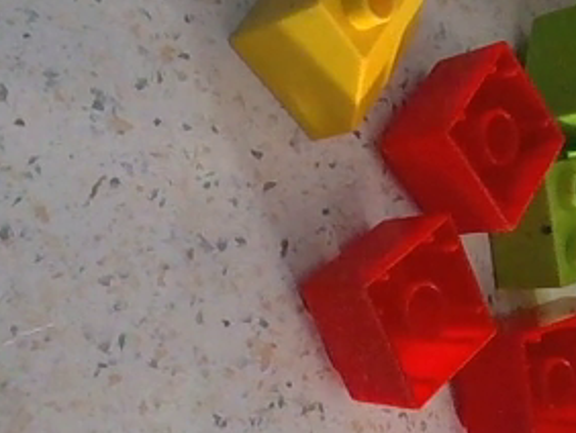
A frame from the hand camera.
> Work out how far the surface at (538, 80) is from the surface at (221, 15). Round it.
10 centimeters
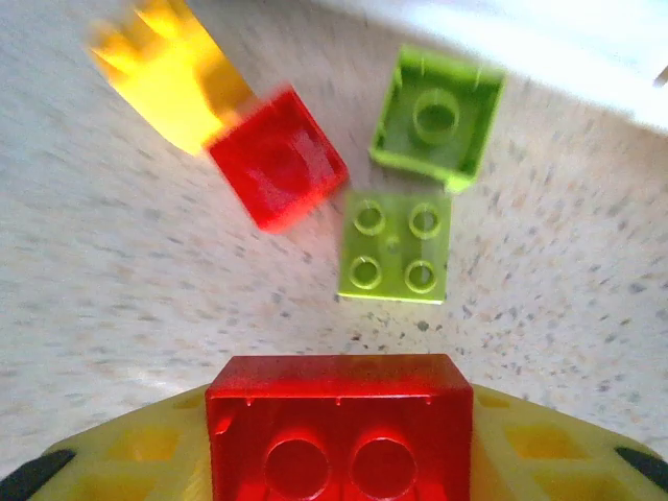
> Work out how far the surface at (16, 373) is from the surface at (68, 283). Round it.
4 centimeters
